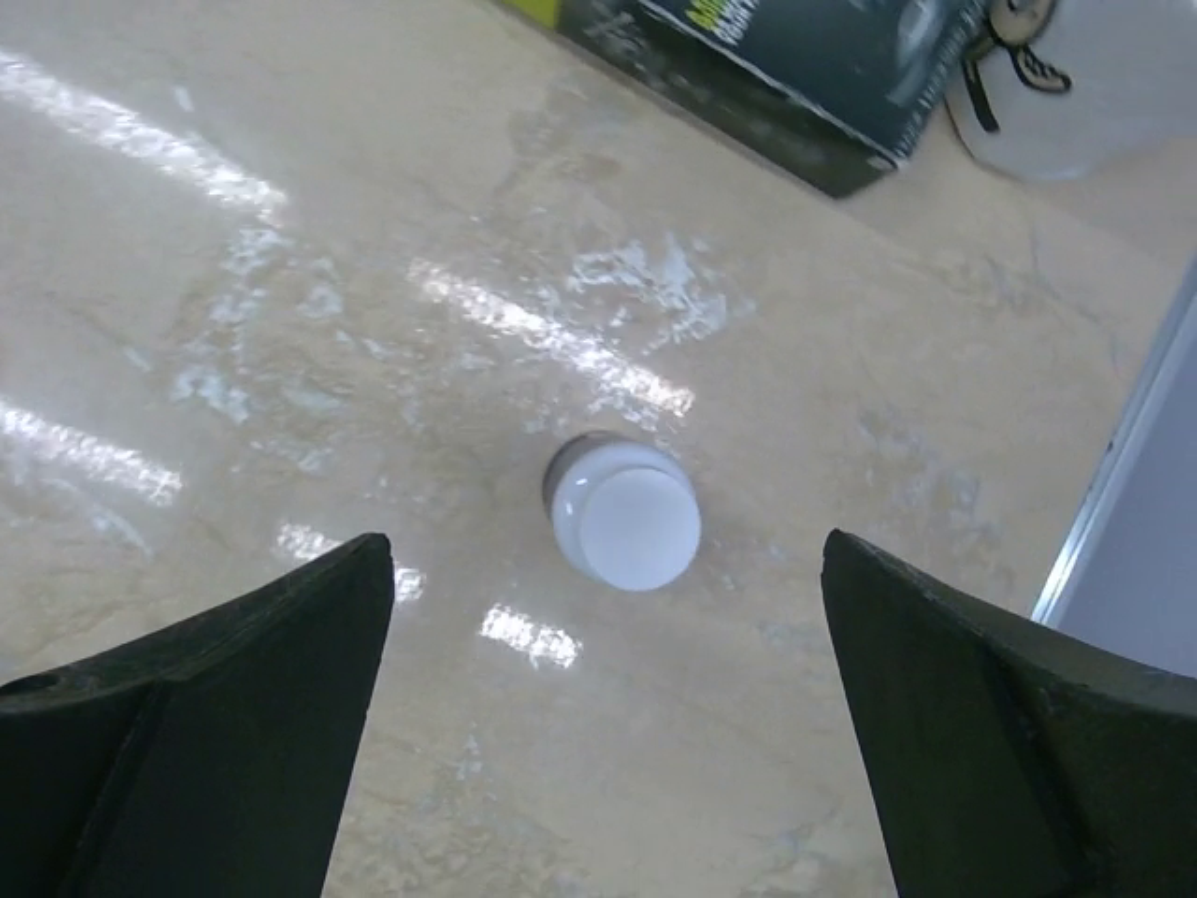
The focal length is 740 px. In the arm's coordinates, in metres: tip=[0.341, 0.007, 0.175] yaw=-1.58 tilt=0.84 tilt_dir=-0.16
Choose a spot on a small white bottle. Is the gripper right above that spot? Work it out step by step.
Small white bottle: pixel (621, 504)
Going straight down, the gripper lands at: (564, 503)
Gap right in the image ≈ 0.016 m
Gap up in the image ≈ 0.001 m
Image right, in the arm's axes = (cos(yaw), sin(yaw)) = (cos(-1.58), sin(-1.58)) = (-0.009, -1.000)
Image up, in the arm's axes = (-sin(yaw), cos(yaw)) = (1.000, -0.009)
Move = gap right · image right + gap up · image up = 0.016 · (-0.009, -1.000) + 0.001 · (1.000, -0.009) = (0.001, -0.016) m
Target = tip + move = (0.341, 0.007) + (0.001, -0.016) = (0.342, -0.009) m
Length of the move = √(0.001² + (-0.016)²) = 0.016 m
Lined up (within 0.02 m)? 0.016 < 0.02, so yes
